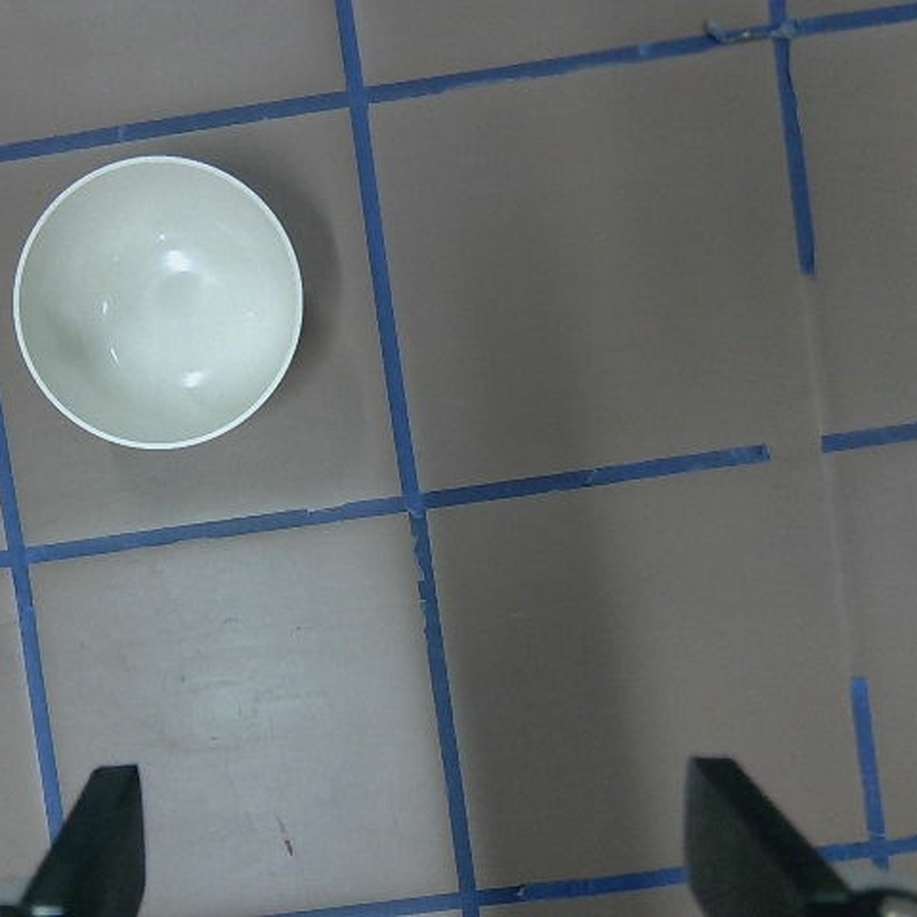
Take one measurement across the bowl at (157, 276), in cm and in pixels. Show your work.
Actual size ≈ 15.1 cm
Edge pixels: (157, 157), (157, 447)
Size in the image = 447 − 157 = 290 px
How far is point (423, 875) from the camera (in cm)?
52.8
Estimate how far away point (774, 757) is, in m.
0.52
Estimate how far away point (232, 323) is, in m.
0.52
